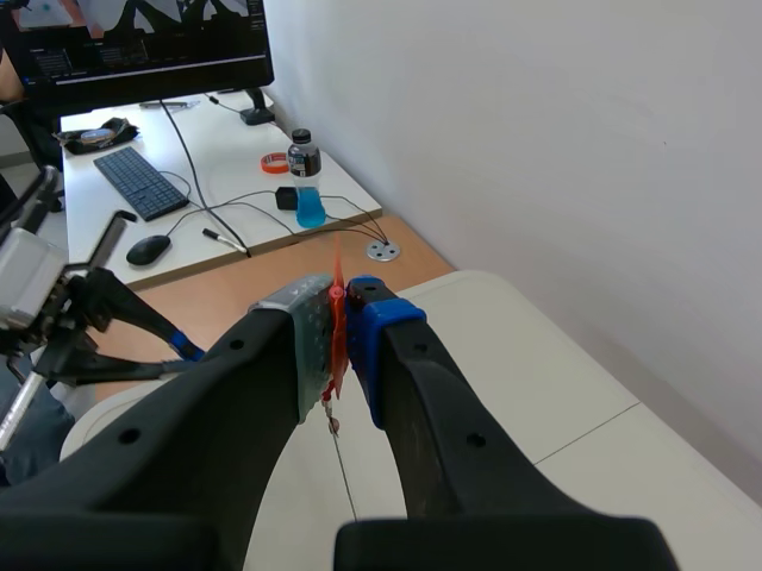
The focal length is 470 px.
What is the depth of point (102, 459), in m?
0.059
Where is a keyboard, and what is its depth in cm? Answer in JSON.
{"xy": [149, 193], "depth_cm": 118.3}
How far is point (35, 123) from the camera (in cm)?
211.7
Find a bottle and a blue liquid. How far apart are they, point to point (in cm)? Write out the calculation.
Bottle: pixel (305, 167), depth ~ 99.4 cm
Blue liquid: pixel (311, 213), depth ~ 109.0 cm
Offset in the image plane ~ 8.5 cm
Depth offset = 109.0 - 99.4 = 9.6 cm
Distance = sqrt(offset in the image plane**2 + depth offset**2) = sqrt(8.5**2 + 9.6**2) = 12.8 cm
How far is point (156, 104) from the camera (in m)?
1.665
